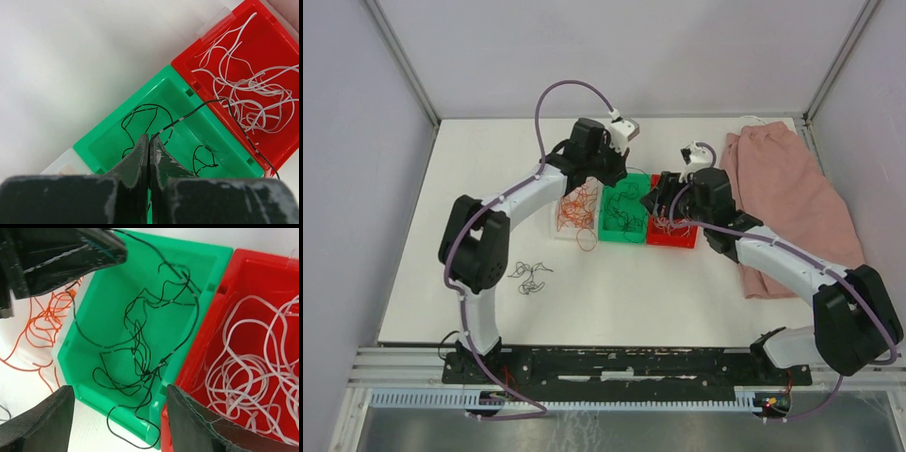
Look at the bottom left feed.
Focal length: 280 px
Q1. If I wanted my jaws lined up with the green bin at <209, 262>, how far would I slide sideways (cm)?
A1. Best guess: 7.5 centimeters right.

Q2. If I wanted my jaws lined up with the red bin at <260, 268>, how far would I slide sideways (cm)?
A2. Best guess: 10.5 centimeters right.

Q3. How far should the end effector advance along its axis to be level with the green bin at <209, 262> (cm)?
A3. Roughly 12.5 centimeters.

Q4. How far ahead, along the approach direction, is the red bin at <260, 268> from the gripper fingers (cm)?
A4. 9.9 centimeters from the fingertips.

